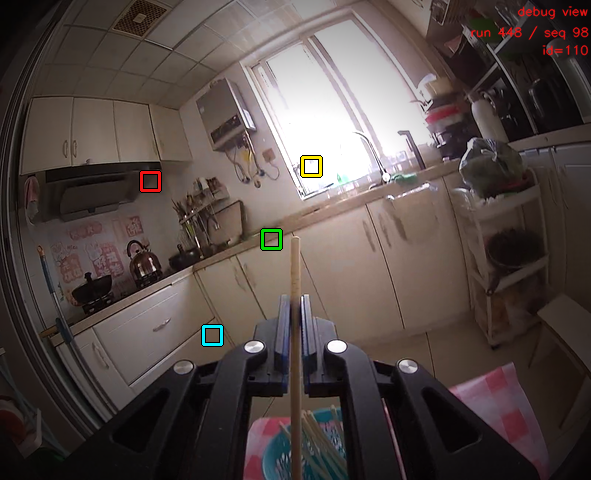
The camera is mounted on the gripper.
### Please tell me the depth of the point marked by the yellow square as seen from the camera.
156.6 cm.

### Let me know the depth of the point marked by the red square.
144.0 cm.

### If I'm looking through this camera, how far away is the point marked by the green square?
113.3 cm.

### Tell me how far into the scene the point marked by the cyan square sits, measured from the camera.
133.7 cm.

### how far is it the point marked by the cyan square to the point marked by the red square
122.8 cm.

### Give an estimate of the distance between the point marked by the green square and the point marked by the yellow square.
73.4 cm.

